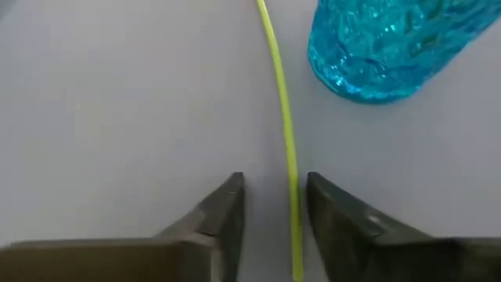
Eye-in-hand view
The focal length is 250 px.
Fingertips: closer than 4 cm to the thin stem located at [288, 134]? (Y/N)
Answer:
Y.
